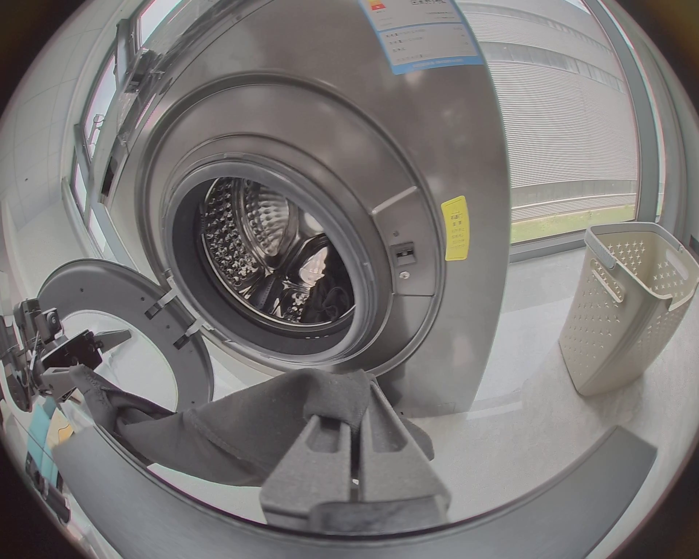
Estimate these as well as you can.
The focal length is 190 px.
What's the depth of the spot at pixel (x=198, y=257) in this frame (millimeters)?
Its depth is about 284 mm.
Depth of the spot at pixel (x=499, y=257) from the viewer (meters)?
Estimated at 0.144 m.
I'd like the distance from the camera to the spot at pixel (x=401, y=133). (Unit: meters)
Depth: 0.108 m.
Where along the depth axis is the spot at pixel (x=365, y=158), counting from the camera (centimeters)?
Somewhere near 12.6 cm.
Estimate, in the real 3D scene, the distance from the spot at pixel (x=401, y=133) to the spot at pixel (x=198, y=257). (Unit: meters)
Close to 0.360 m.
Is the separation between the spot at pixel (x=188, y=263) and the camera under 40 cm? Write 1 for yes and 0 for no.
1
